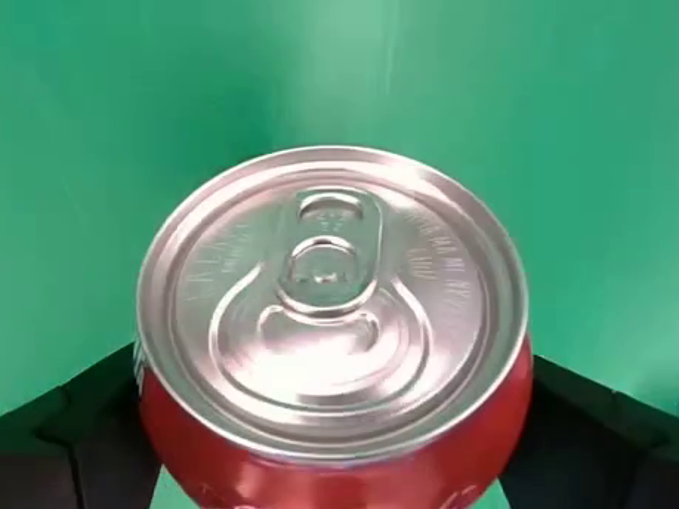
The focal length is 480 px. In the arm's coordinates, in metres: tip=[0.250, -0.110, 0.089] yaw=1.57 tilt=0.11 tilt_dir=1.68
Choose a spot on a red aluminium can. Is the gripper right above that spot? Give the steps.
Red aluminium can: pixel (335, 369)
Where the gripper would land: (323, 350)
Offset right in the image ≈ -0.006 m, ignoring height (the point only appears right of the landing spot because of the viewpoint)
Offset up in the image ≈ 0.017 m, ignoring height (the point only appears below the landing spot because of the viewpoint)
Image right, in the arm's axes = (cos(yaw), sin(yaw)) = (cos(1.57), sin(1.57)) = (0.001, 1.000)
Image up, in the arm's axes = (-sin(yaw), cos(yaw)) = (-1.000, 0.001)
Move = offset right · image right + offset up · image up = -0.006 · (0.001, 1.000) + 0.017 · (-1.000, 0.001) = (-0.017, -0.006) m
New position = tip + move = (0.250, -0.110) + (-0.017, -0.006) = (0.233, -0.116) m
Distance to move = √((-0.017)² + (-0.006)²) = 0.018 m
Lined up (within 0.02 m)? 0.018 < 0.02, so yes
